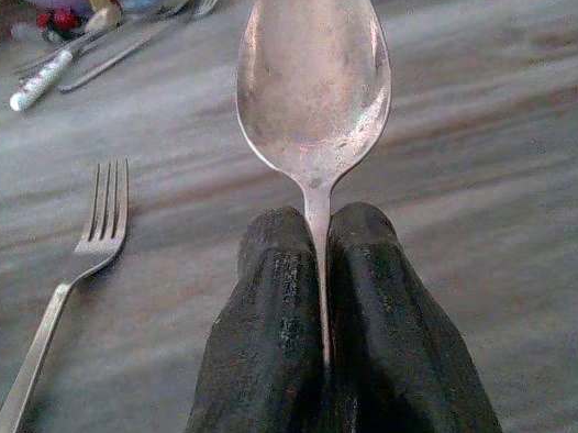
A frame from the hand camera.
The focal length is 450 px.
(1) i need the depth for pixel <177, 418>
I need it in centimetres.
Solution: About 12.4 cm
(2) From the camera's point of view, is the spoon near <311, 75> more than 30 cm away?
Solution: No
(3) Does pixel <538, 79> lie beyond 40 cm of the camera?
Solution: No
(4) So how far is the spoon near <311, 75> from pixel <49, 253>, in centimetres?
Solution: About 13.6 cm
